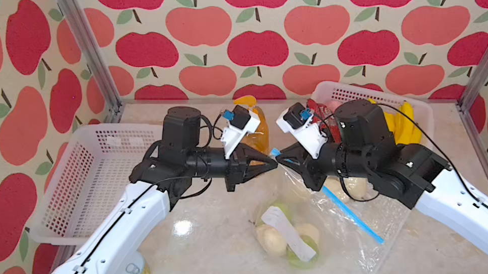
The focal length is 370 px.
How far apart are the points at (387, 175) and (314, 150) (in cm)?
13.5
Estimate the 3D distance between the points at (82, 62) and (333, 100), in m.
0.770
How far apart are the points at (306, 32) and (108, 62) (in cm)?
61.8
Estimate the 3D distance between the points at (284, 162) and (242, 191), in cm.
9.5
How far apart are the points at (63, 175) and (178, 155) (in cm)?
50.4
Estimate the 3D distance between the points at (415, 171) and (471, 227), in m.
0.095
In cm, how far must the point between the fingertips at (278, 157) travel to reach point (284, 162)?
1.9
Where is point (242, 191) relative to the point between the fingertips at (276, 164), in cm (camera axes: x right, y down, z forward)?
-6.1, 4.5, -5.3
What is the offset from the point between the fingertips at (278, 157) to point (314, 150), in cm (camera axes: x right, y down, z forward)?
5.7, -1.8, -9.2
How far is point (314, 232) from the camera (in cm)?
87.3
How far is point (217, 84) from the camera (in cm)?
122.3
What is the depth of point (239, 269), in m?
0.889
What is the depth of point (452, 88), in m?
1.239
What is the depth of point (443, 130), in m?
1.161
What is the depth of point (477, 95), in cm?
121.4
